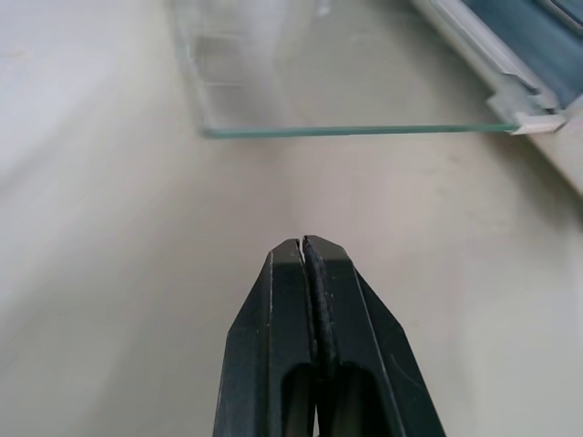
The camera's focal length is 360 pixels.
Input: how far apart the surface at (x=72, y=238) and the surface at (x=479, y=226)
Output: 15.2 cm
Input: Quick check: how far is the surface at (x=321, y=419) from the surface at (x=569, y=233)?
Output: 15.3 cm
Input: Estimate depth: the surface at (x=72, y=238).
Output: 11.2 cm
Input: Estimate the depth separation of the surface at (x=571, y=259) relative to the surface at (x=344, y=279).
Output: 7.9 cm
Input: Could you tell me how far apart the surface at (x=344, y=279) and the surface at (x=571, y=259) really are?
Output: 13.4 cm
